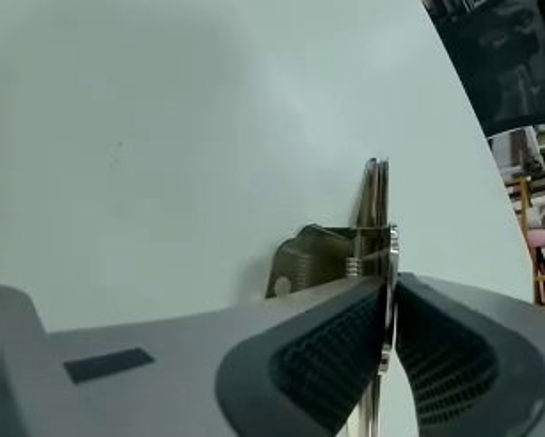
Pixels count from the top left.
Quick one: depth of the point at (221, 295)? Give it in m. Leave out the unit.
0.122
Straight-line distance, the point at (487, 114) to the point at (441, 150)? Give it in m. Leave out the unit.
0.713
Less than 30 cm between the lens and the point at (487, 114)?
No
